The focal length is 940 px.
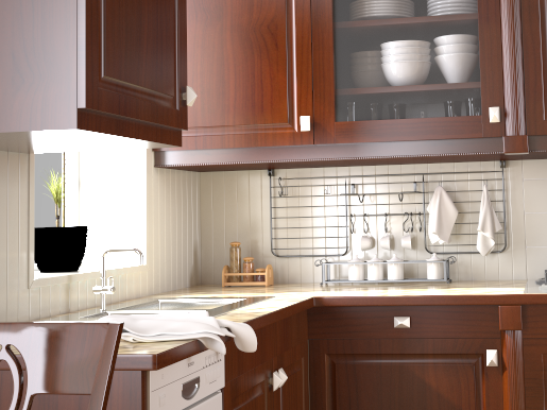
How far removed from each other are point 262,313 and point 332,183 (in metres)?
1.19

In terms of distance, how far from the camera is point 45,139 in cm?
218

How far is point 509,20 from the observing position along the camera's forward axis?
9.77ft

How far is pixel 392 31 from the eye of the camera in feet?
10.2

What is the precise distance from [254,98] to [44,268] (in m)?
0.89

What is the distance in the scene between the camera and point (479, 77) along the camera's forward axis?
3035 millimetres

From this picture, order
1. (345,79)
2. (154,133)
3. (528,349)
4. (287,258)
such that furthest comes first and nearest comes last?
(287,258) > (345,79) > (528,349) > (154,133)

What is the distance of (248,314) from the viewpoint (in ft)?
8.31

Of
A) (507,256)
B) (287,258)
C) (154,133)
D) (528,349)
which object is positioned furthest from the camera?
(287,258)

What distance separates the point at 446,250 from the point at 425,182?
10.6 inches

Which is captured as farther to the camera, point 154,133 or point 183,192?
point 183,192

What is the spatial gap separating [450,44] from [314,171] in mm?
843

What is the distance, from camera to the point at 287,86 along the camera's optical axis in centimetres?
322

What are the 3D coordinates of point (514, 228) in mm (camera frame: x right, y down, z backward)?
(896, 92, -3443)

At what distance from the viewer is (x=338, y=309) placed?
3.04 m

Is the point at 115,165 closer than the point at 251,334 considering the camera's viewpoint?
No

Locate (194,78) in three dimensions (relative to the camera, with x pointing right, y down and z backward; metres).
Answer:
(-0.27, -0.45, -3.32)

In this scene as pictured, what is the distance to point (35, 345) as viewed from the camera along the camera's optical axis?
127cm

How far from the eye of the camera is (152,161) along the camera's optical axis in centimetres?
337

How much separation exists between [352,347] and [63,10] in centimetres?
153

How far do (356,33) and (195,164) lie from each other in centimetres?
72

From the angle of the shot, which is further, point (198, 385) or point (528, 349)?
point (528, 349)

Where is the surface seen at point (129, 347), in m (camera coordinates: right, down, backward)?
(-0.29, 0.29, -1.97)
